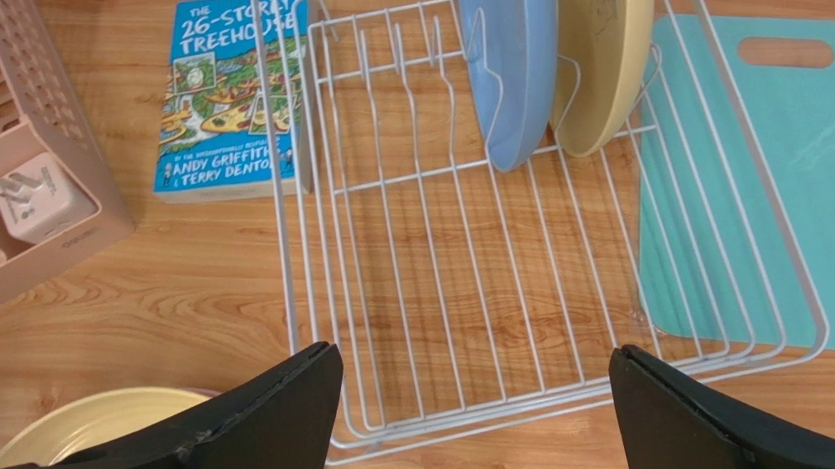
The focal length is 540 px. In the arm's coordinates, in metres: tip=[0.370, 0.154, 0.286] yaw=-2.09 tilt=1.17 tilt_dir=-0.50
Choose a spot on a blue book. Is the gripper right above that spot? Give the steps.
Blue book: at (213, 160)
Spot straight below the gripper: (490, 418)
Error right in the picture ≈ -0.233 m
Error up in the picture ≈ 0.212 m
Picture right, in the arm's axes = (cos(yaw), sin(yaw)) = (cos(-2.09), sin(-2.09)) = (-0.496, -0.868)
Picture up, in the arm's axes = (-sin(yaw), cos(yaw)) = (0.868, -0.496)
Move = error right × picture right + error up × picture up = -0.233 × (-0.496, -0.868) + 0.212 × (0.868, -0.496) = (0.300, 0.097) m
Goal = tip + move = (0.370, 0.154) + (0.300, 0.097) = (0.670, 0.251) m
Length of the move = √(0.300² + 0.097²) = 0.315 m
Lined up (within 0.02 m)? 0.315 ≥ 0.02, so no
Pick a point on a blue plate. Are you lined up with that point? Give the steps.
Blue plate: at (522, 121)
Spot straight below the gripper: (490, 418)
Error right in the picture ≈ 0.025 m
Error up in the picture ≈ 0.178 m
Picture right, in the arm's axes = (cos(yaw), sin(yaw)) = (cos(-2.09), sin(-2.09)) = (-0.496, -0.868)
Picture up, in the arm's axes = (-sin(yaw), cos(yaw)) = (0.868, -0.496)
Move = error right × picture right + error up × picture up = 0.025 × (-0.496, -0.868) + 0.178 × (0.868, -0.496) = (0.142, -0.110) m
Goal = tip + move = (0.370, 0.154) + (0.142, -0.110) = (0.512, 0.044) m
Length of the move = √(0.142² + (-0.110)²) = 0.180 m
Lined up (within 0.02 m)? 0.180 ≥ 0.02, so no
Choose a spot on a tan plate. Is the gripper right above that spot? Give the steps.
Tan plate: at (117, 413)
Spot straight below the gripper: (490, 418)
Error right in the picture ≈ -0.279 m
Error up in the picture ≈ 0.002 m
Picture right, in the arm's axes = (cos(yaw), sin(yaw)) = (cos(-2.09), sin(-2.09)) = (-0.496, -0.868)
Picture up, in the arm's axes = (-sin(yaw), cos(yaw)) = (0.868, -0.496)
Move = error right × picture right + error up × picture up = -0.279 × (-0.496, -0.868) + 0.002 × (0.868, -0.496) = (0.140, 0.241) m
Goal = tip + move = (0.370, 0.154) + (0.140, 0.241) = (0.510, 0.395) m
Length of the move = √(0.140² + 0.241²) = 0.279 m
Lined up (within 0.02 m)? 0.279 ≥ 0.02, so no
